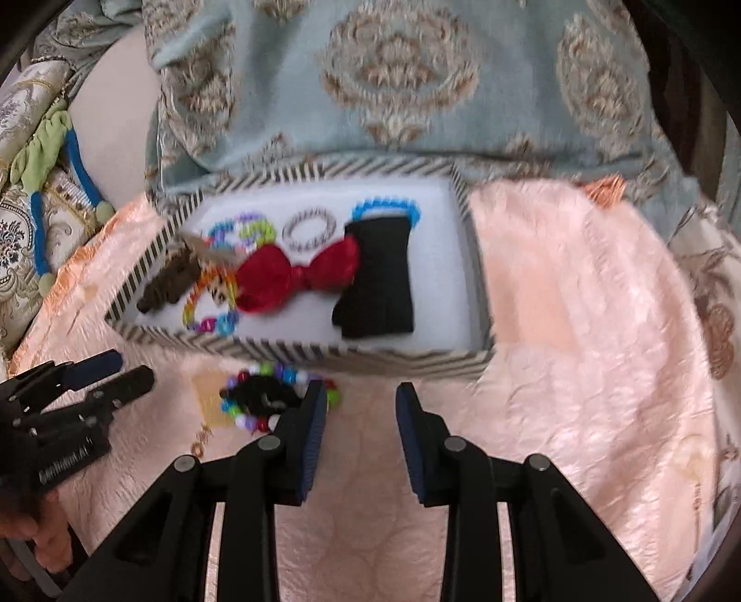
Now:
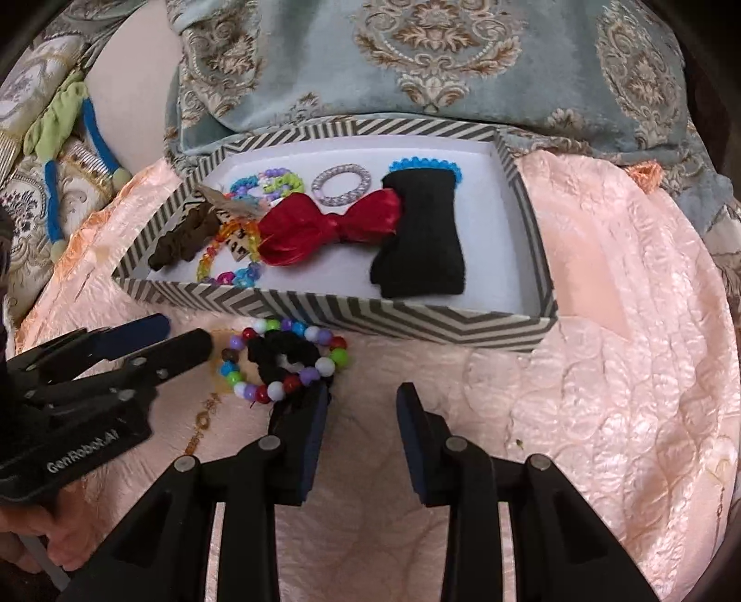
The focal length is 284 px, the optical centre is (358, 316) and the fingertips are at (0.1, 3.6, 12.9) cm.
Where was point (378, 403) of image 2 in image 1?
[347, 431]
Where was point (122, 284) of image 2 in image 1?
[115, 326]
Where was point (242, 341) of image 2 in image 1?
[236, 382]
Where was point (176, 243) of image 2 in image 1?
[162, 289]
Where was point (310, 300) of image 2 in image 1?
[280, 347]
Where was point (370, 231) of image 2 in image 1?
[332, 280]
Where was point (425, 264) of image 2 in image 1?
[379, 308]
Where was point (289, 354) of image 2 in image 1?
[268, 393]
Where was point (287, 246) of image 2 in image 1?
[260, 296]
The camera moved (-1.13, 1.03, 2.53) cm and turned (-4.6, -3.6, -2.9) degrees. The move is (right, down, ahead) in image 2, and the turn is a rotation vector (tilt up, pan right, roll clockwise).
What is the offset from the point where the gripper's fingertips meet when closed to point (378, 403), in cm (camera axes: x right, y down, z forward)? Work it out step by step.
Match in image 1: (347, 431)
Lens distortion: too large to triangulate
Depth ≈ 13.0 cm
Right of the camera = (x - centre x) * depth / focal length = (378 - 358) * 13.0 / 284 = 0.9 cm
Down from the camera = (y - centre y) * depth / focal length = (403 - 316) * 13.0 / 284 = 4.0 cm
Offset = (right, down, depth) - fingertips = (0.9, 4.0, 13.0) - (0.1, 3.6, 12.9) = (0.8, 0.4, 0.1) cm
Would the fingertips close on that exact spot? yes
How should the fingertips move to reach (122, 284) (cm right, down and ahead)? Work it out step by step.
Match in image 1: (115, 326)
Lens distortion: too large to triangulate
Depth ≈ 18.6 cm
Right of the camera ≈ -20.8 cm
Down from the camera ≈ -2.8 cm
Offset = (right, down, depth) - fingertips = (-20.8, -2.8, 18.6) - (0.1, 3.6, 12.9) = (-20.9, -6.4, 5.7) cm
Would the fingertips close on that exact spot? no
